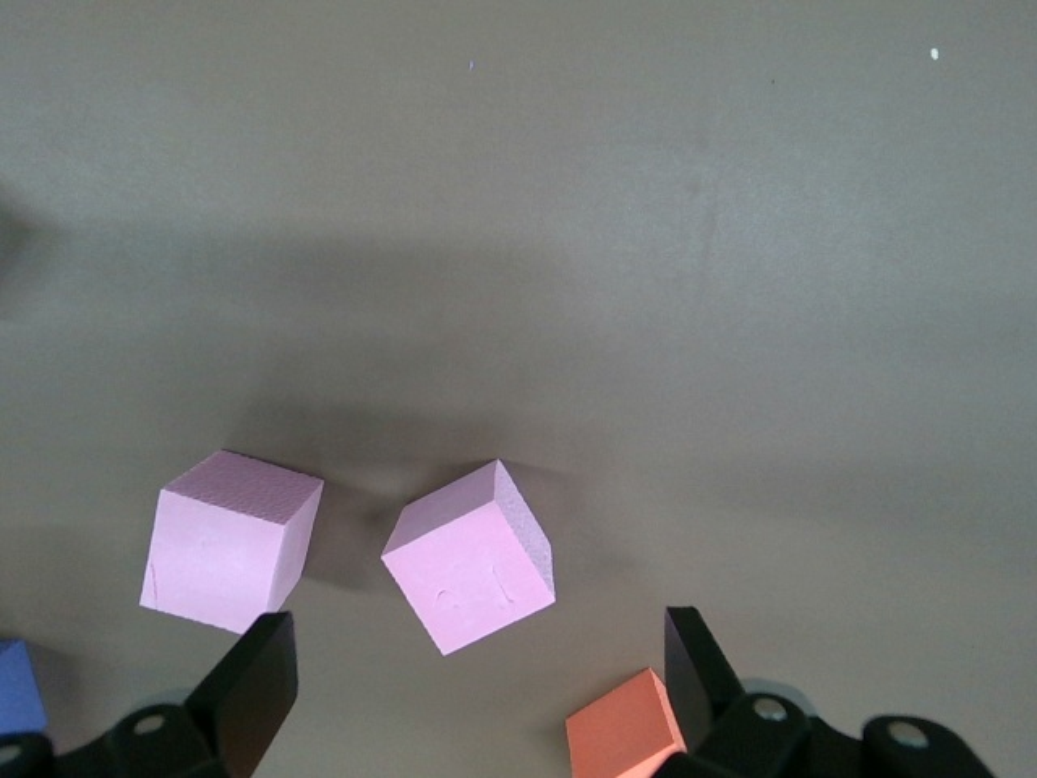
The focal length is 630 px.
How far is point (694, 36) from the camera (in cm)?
29.5
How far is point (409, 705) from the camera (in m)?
0.379
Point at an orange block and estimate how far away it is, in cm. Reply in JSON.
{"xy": [624, 733], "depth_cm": 34.1}
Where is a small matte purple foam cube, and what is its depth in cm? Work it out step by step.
Pixel: (465, 555)
Edges: (435, 491), (504, 627)
Size in the image = sqrt((504 - 435)**2 + (627 - 491)**2) = 153 px
Real size ~ 7.8 cm
Depth = focal length * real size / size in the image = 630 * 7.8 / 153 = 32.1 cm
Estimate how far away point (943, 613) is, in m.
0.361
